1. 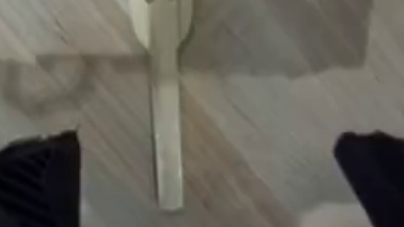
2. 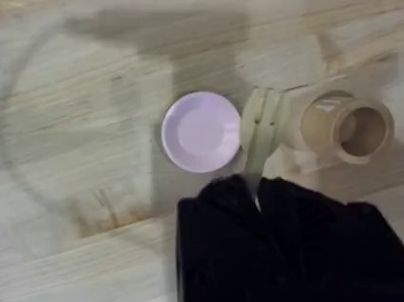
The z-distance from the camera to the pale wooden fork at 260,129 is 19.8 centimetres.
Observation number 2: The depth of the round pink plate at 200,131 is 34.5 centimetres.
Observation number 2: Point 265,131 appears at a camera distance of 19.8 centimetres.
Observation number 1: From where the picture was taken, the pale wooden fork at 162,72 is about 23.6 centimetres away.
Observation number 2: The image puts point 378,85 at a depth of 37.4 centimetres.
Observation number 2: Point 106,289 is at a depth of 36.3 centimetres.
